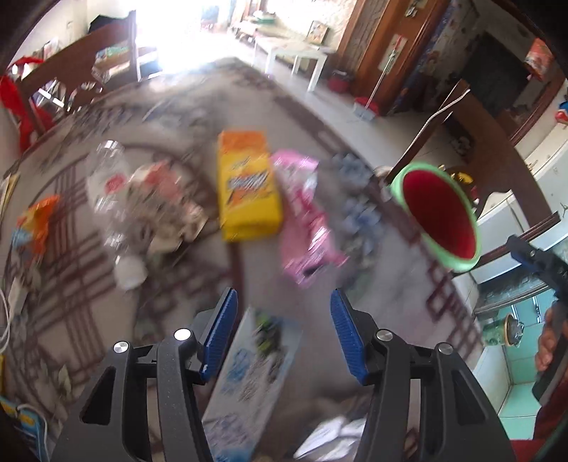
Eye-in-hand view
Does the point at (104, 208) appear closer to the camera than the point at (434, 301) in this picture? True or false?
true
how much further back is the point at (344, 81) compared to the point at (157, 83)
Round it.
about 142 cm
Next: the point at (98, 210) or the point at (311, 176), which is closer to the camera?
the point at (98, 210)
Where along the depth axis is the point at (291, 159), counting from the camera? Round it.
about 22 cm
